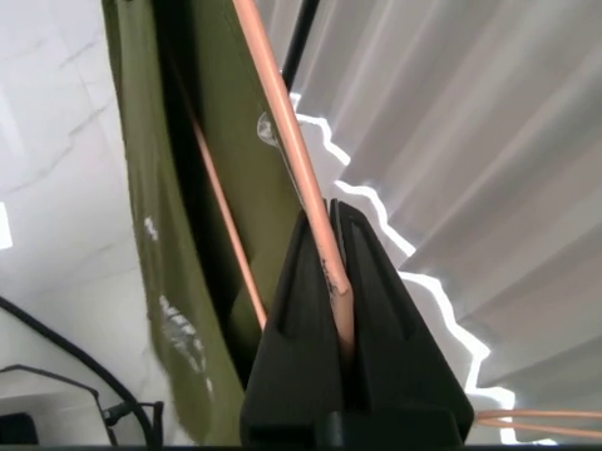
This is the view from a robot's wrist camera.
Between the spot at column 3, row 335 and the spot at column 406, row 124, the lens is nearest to the spot at column 3, row 335.
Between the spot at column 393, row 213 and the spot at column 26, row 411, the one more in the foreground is the spot at column 26, row 411.
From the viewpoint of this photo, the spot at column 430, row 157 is four feet away.
